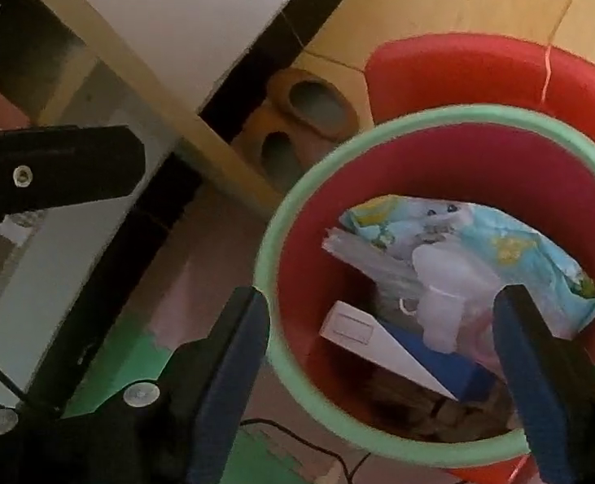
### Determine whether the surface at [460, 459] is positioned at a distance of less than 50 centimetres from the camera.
yes

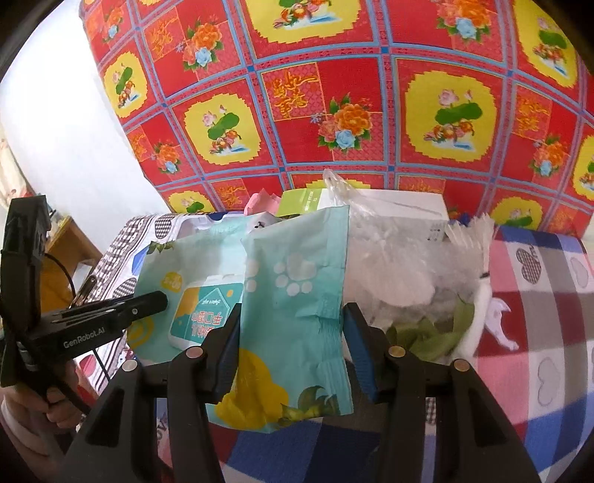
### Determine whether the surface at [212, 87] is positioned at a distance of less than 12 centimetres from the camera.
no

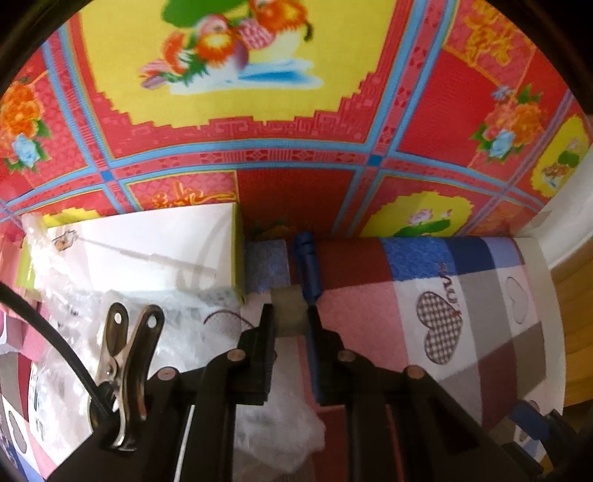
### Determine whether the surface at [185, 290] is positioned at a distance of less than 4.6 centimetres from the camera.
no

